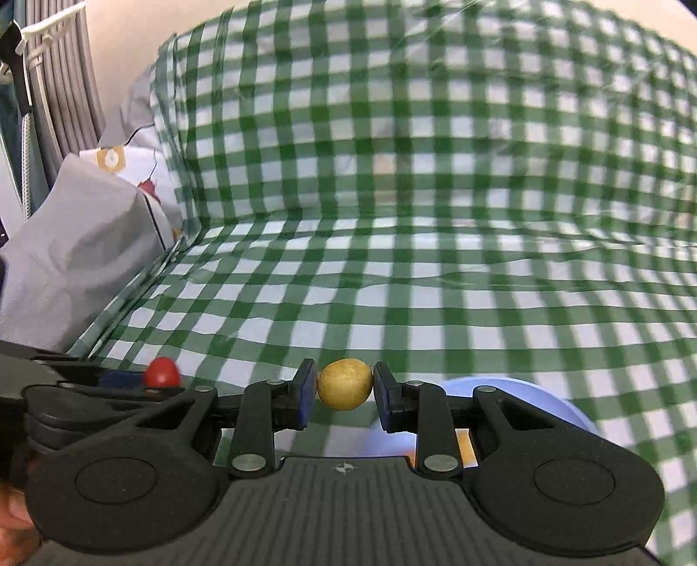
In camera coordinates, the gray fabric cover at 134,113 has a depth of 471 millimetres.
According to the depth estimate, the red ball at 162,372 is 209 millimetres from the camera.
